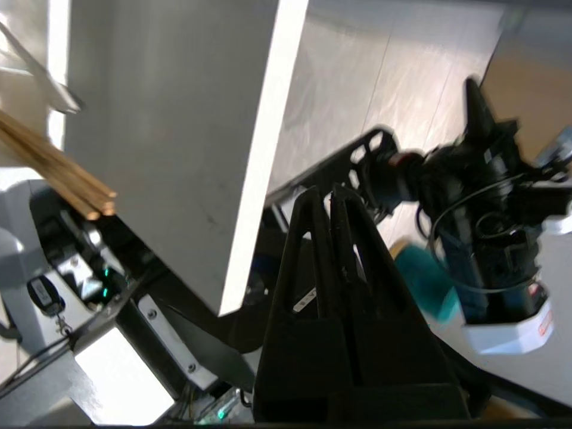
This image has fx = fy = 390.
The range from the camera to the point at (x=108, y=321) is 44 centimeters.
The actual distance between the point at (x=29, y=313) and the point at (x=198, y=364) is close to 43 centimeters.
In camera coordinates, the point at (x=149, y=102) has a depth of 27 centimeters.
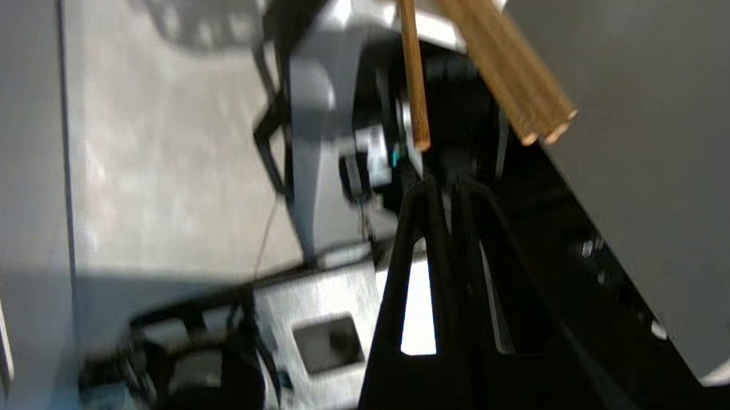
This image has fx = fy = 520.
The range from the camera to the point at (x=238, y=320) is 44 centimeters.
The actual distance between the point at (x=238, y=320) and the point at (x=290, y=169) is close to 36 centimeters.
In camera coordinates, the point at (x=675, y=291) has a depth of 19 centimeters.
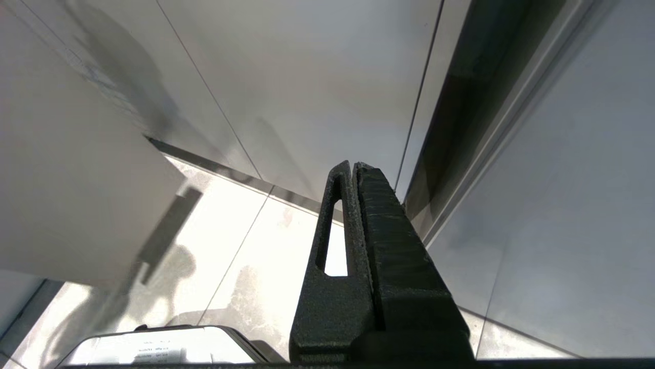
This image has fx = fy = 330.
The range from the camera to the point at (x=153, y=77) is 56 centimeters.
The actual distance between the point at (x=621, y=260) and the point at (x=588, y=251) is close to 2 centimeters.
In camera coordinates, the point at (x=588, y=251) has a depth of 26 centimeters.
